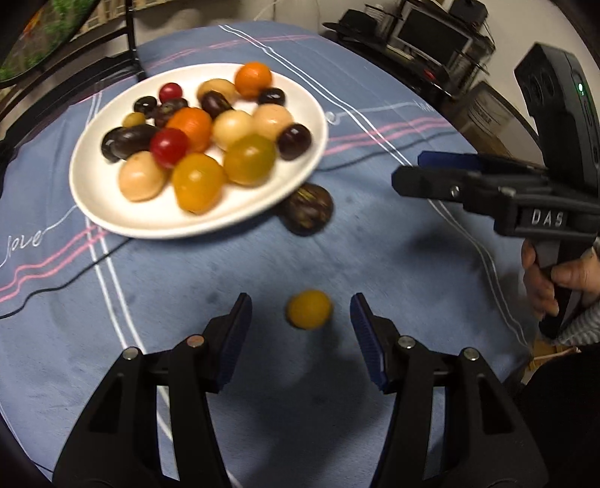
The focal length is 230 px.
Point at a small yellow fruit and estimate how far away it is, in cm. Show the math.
Pixel: (309, 311)
Edges: (286, 309), (332, 309)
Apparent size = 332 − 286 = 46 px
True size ≈ 2.9 cm
Distance = focal length × true size / apparent size = 230 × 2.9 / 46 = 14.5 cm
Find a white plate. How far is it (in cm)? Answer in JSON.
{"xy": [159, 217], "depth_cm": 14.5}
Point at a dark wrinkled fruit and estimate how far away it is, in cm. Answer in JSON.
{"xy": [294, 139], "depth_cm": 17.6}
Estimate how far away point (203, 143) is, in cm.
17.3
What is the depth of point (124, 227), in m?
0.115
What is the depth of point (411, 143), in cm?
25.4
